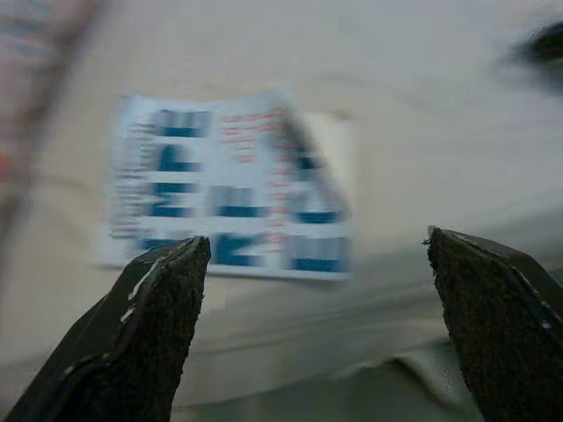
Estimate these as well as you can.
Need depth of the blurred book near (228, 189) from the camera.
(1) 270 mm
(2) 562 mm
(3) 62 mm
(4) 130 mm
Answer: 1
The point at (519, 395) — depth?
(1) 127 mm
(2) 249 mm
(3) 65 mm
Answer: 3
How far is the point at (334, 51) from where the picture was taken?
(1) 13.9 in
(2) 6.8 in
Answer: 1
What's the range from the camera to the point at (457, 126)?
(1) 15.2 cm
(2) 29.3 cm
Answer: 2
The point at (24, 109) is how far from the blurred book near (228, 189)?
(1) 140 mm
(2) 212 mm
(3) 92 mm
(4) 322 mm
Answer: 2
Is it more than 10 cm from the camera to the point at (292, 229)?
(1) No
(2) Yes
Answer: 2
